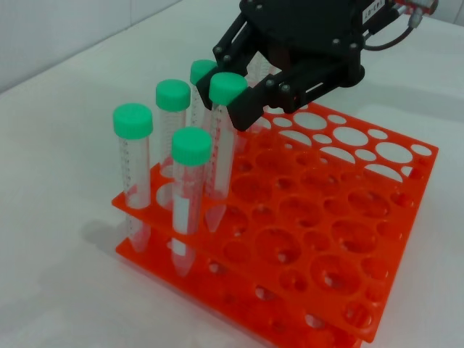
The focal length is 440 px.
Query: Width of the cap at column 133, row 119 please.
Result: I'd say 2.0 cm.
